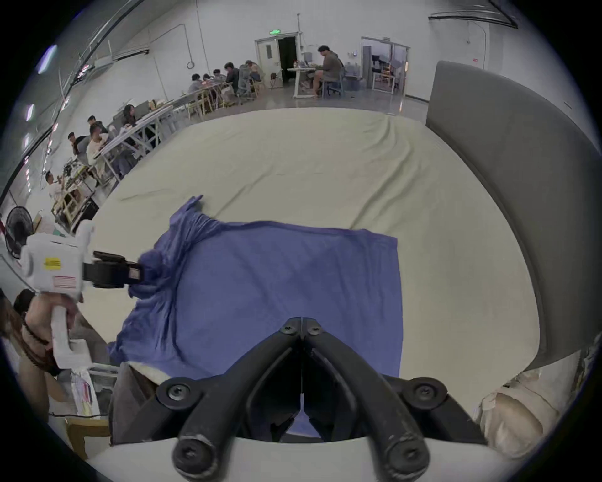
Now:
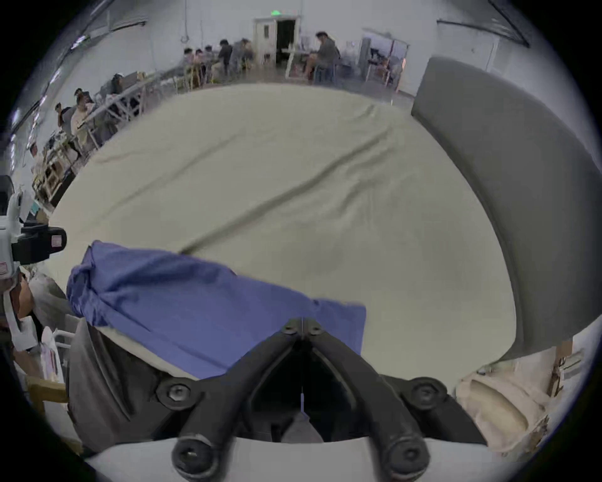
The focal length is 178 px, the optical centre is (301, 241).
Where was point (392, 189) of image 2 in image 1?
[422, 218]
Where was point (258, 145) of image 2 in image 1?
[287, 181]
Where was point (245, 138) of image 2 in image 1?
[272, 173]
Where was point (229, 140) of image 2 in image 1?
[255, 176]
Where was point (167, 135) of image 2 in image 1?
[189, 170]
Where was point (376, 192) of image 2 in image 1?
[408, 225]
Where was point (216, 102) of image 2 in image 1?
[232, 130]
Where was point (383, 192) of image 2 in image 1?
[414, 224]
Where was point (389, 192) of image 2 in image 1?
[419, 222]
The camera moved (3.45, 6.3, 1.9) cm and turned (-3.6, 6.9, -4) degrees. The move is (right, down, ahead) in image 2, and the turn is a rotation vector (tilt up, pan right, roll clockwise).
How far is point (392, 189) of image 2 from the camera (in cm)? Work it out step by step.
Same point in image 1: (422, 218)
Lens distortion: too large to triangulate
Depth by eye ≈ 37.5 cm
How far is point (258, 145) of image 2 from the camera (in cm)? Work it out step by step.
Same point in image 1: (287, 181)
Lens distortion: too large to triangulate
Depth by eye ≈ 42.3 cm
